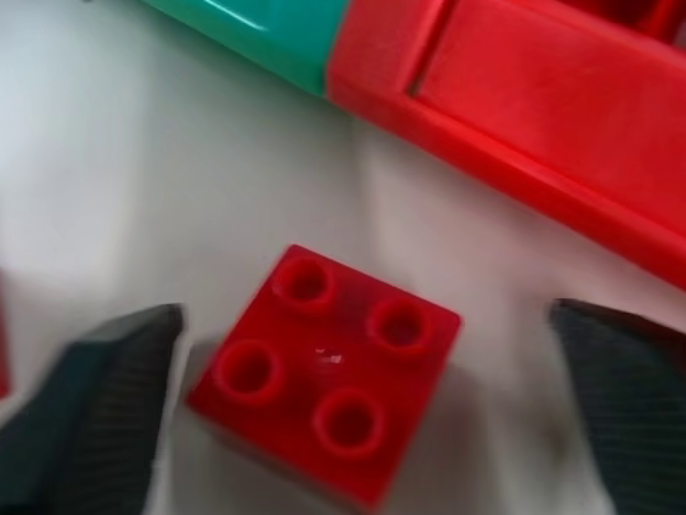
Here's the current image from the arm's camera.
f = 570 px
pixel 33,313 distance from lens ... 11.2 centimeters
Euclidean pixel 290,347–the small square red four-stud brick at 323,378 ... 0.7 centimeters
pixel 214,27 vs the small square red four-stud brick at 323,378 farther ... Pixel 214,27
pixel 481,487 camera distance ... 8.8 centimeters
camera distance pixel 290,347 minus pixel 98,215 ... -3.6 centimeters
